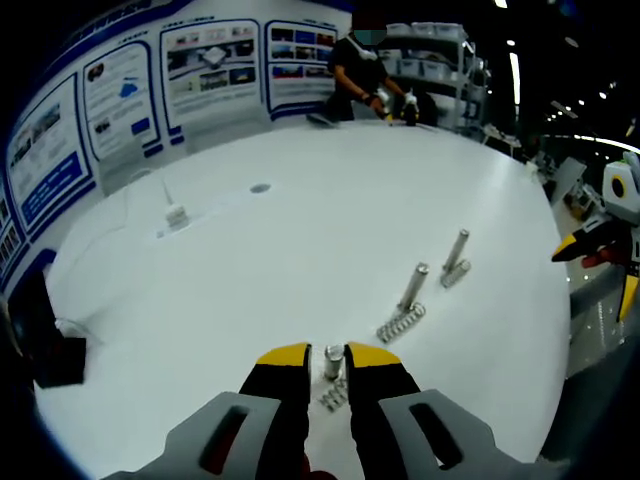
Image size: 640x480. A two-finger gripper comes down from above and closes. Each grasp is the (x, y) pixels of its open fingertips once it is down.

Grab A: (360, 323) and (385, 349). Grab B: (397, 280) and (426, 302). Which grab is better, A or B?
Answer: B

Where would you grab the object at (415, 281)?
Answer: [[388, 276], [431, 312]]

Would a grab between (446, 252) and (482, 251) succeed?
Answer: Yes

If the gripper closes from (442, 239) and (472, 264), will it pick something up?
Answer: Yes

